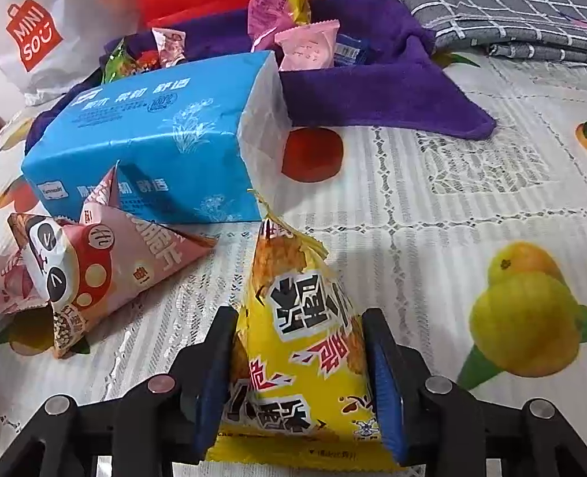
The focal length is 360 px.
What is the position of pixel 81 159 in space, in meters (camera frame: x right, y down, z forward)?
(-0.114, -0.041, 0.163)

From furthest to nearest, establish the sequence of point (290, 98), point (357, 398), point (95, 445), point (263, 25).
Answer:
1. point (263, 25)
2. point (290, 98)
3. point (357, 398)
4. point (95, 445)

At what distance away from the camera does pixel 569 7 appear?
26.2 cm

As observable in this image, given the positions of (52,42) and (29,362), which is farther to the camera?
(52,42)

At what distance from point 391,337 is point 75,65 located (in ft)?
1.67

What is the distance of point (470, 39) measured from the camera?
0.25m

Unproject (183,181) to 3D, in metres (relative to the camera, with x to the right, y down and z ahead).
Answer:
(-0.053, -0.027, 0.164)

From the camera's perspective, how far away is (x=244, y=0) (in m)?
0.35

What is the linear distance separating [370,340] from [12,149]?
46.4cm

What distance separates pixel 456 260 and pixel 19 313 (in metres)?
0.24

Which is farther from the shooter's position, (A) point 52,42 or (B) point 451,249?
(A) point 52,42

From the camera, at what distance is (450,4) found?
0.26m

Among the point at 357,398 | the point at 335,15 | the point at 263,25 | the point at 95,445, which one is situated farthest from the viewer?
the point at 335,15

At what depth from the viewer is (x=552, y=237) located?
0.462 ft

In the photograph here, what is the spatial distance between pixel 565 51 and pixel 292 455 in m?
0.40

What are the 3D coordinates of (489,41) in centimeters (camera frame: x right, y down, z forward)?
(17.6, -17.7, 25.0)

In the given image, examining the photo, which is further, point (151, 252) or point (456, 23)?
point (456, 23)

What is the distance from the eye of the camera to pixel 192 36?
1.210 ft

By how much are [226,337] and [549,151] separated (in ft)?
0.69

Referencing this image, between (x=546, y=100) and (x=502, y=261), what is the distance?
0.564 feet

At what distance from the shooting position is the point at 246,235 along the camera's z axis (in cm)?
17.6

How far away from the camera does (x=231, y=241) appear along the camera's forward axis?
0.17m

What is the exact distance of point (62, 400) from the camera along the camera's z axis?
0.07 metres
